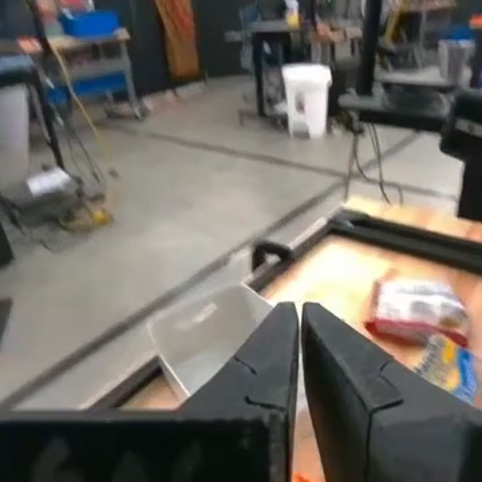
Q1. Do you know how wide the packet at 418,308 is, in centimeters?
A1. 12.0 cm

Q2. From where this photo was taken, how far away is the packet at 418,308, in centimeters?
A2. 57.0 cm

